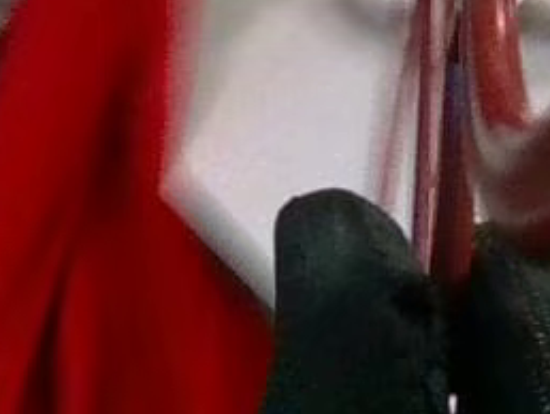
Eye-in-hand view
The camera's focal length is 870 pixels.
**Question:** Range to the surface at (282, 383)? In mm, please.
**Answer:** 68mm

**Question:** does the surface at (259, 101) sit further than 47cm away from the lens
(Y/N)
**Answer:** N

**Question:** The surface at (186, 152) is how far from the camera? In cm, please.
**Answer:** 32.0cm

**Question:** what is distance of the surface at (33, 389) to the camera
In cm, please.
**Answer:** 34.7cm

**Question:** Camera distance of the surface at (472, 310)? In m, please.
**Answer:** 0.076m

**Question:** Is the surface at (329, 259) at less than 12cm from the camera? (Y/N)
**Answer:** Y

